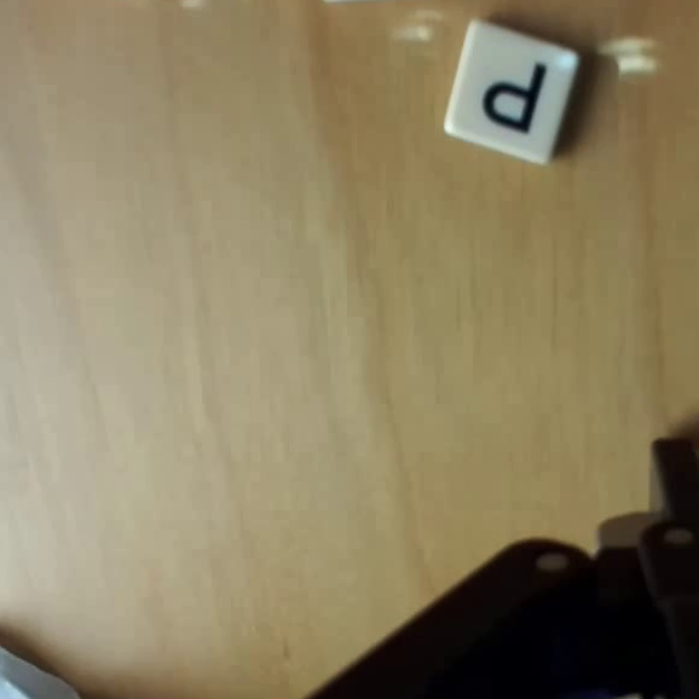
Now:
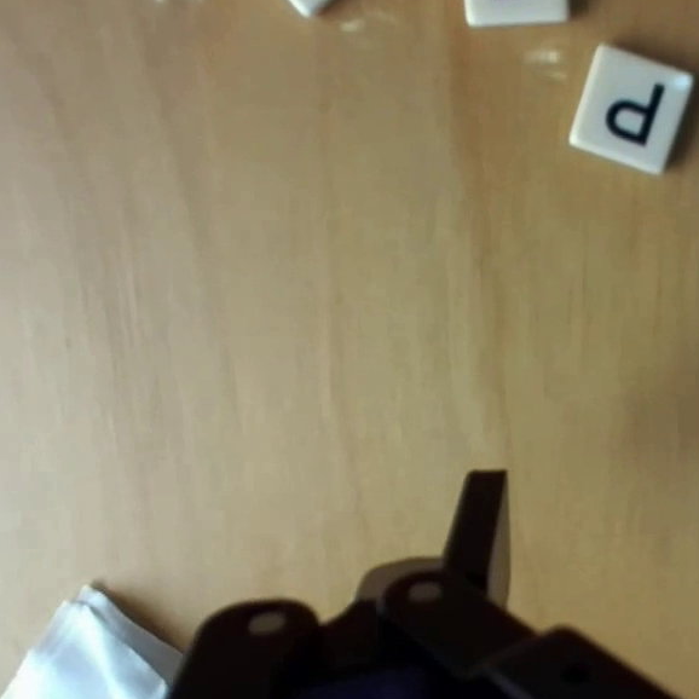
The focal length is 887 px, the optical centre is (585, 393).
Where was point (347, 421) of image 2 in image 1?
[224, 437]
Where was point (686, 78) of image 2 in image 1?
[570, 56]
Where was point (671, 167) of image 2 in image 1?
[559, 156]
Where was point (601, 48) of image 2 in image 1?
[474, 25]
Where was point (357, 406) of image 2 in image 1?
[233, 422]
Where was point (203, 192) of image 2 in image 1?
[44, 192]
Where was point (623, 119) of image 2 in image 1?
[502, 103]
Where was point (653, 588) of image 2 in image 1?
hidden
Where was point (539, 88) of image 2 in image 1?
[410, 69]
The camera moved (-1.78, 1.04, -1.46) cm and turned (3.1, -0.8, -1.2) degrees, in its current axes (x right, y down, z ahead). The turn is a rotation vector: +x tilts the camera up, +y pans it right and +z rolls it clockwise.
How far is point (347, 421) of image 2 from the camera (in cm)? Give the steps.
Match in image 1: (224, 437)
Lens distortion: small
With the camera's turn undone = (224, 437) rotated by (-3.1, 0.8, 1.2) degrees = (236, 477)
Shift in x = 236 - 347 = -111 px
Pixels from centre = 236 - 585 = -349 px
Depth = (focal length * move right - pixels from centre * move ahead) / shift = (887 * (-1.78) - (-349) * (-1.46)) / (-111) = (-1578.86 - 509.54) / (-111) = -2088.4 / (-111) = 18.8 cm
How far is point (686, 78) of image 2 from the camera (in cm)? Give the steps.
Match in image 1: (570, 56)
Lens distortion: small
With the camera's turn undone = (570, 56) rotated by (-3.1, 0.8, 1.2) degrees = (589, 110)
Shift in x = 589 - 686 = -97 px
Pixels from centre = 589 - 585 = 4 px
Depth = (focal length * move right - pixels from centre * move ahead) / shift = (887 * (-1.78) - 4 * (-1.46)) / (-97) = (-1578.86 - (-5.84)) / (-97) = -1573.02 / (-97) = 16.2 cm
